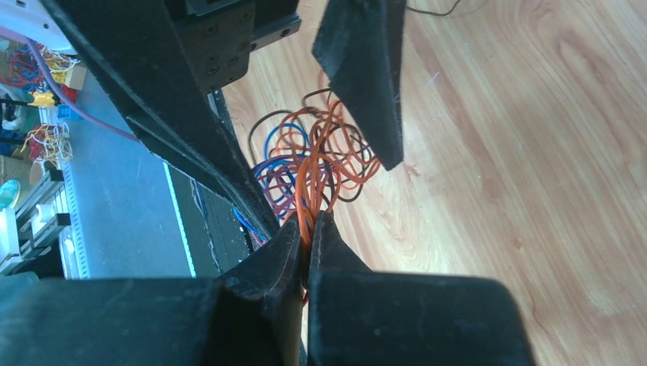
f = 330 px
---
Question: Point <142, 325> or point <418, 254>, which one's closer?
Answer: point <142, 325>

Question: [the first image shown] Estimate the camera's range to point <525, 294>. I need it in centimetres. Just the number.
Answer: 27.0

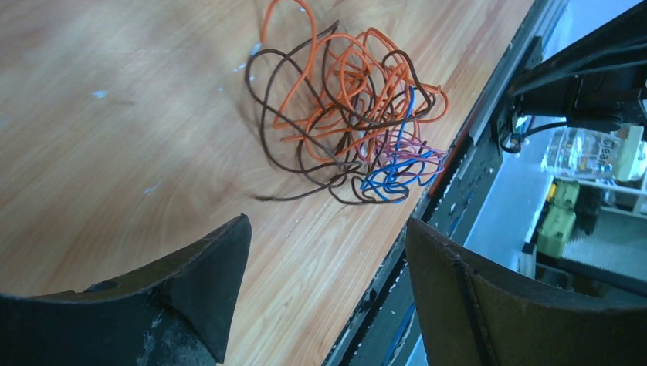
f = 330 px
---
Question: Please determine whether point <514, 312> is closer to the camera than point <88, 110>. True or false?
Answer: True

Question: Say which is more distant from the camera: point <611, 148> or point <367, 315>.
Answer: point <611, 148>

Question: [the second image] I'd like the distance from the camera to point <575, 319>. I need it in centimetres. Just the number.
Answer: 4.7

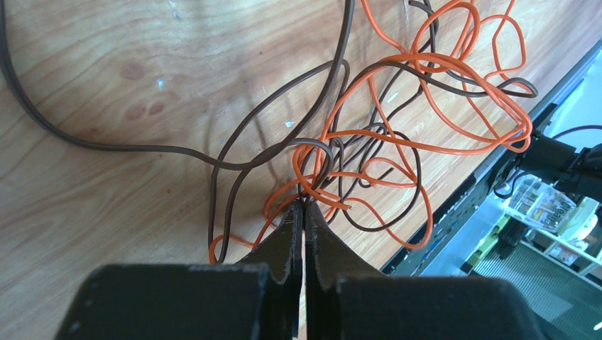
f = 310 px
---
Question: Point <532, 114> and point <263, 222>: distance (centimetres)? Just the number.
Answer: 51.4

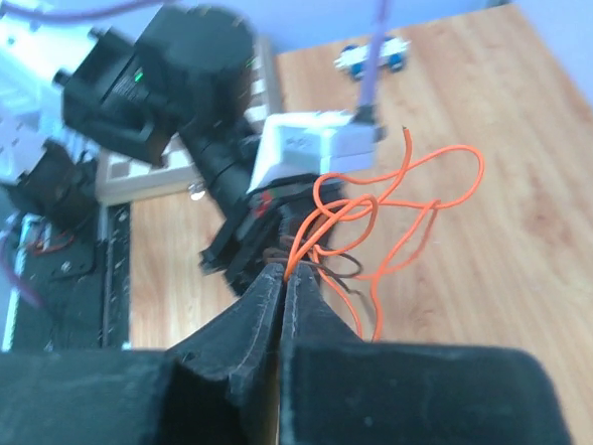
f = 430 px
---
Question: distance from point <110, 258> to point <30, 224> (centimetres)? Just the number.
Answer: 14.9

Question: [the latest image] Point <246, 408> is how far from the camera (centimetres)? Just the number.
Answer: 6.3

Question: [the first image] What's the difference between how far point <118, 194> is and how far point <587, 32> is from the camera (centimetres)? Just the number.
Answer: 37.4

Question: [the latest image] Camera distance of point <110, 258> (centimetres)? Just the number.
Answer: 60.9

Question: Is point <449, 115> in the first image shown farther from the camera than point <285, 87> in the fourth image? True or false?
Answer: False

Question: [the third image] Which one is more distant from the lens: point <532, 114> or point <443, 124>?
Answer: point <532, 114>

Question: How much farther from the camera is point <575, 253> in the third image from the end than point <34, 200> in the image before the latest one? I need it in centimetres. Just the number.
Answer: 369.4

